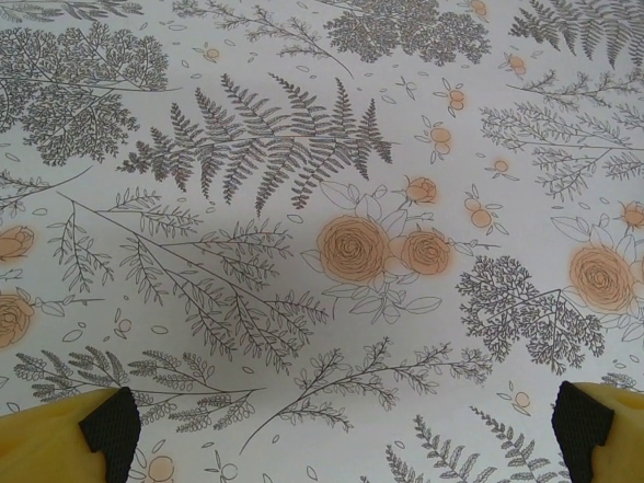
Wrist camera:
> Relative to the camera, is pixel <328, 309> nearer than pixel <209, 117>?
yes
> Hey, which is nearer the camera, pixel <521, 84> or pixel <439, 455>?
pixel <439, 455>
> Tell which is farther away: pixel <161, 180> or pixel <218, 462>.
pixel <161, 180>
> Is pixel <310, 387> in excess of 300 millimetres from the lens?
no
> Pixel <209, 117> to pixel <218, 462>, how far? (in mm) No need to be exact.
189 millimetres
